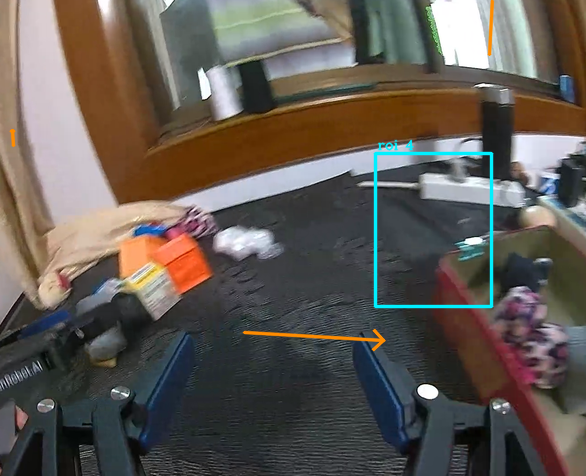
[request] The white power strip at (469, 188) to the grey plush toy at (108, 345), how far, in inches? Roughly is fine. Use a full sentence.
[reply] The distance from the white power strip at (469, 188) to the grey plush toy at (108, 345) is 22 in.
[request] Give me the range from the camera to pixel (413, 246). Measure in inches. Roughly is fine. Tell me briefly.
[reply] Pixel (413, 246) has a depth from the camera of 13 in.
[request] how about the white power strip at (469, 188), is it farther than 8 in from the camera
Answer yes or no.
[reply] yes
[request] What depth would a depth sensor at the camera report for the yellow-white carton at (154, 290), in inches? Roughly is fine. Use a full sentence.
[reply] The yellow-white carton at (154, 290) lies at roughly 12 in from the camera.
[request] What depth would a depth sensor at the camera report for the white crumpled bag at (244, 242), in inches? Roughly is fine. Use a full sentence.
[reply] The depth of the white crumpled bag at (244, 242) is 14 in.
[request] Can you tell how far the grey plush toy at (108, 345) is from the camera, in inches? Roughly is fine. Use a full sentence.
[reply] The camera depth at the grey plush toy at (108, 345) is 10 in.
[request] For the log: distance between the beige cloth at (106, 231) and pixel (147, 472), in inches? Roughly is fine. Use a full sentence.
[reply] The 3D distance between the beige cloth at (106, 231) and pixel (147, 472) comes to 19 in.
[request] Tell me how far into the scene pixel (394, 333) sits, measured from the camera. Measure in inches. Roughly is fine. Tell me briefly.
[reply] Pixel (394, 333) sits 9 in from the camera.
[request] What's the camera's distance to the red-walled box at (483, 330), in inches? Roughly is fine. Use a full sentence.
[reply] Looking through the camera, the red-walled box at (483, 330) is about 6 in away.
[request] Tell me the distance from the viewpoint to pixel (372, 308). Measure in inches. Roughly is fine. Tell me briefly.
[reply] Looking through the camera, pixel (372, 308) is about 10 in away.
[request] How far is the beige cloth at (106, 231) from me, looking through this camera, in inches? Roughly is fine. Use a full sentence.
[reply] From the lens, the beige cloth at (106, 231) is about 19 in away.
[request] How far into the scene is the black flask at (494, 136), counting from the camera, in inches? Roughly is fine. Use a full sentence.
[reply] The distance between the lens and the black flask at (494, 136) is 14 in.
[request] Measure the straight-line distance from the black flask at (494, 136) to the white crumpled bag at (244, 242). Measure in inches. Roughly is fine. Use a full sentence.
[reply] The distance separating the black flask at (494, 136) and the white crumpled bag at (244, 242) is roughly 18 in.
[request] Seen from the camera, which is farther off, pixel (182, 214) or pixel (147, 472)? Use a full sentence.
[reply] Between pixel (182, 214) and pixel (147, 472), the object deeper in the scene is pixel (182, 214).
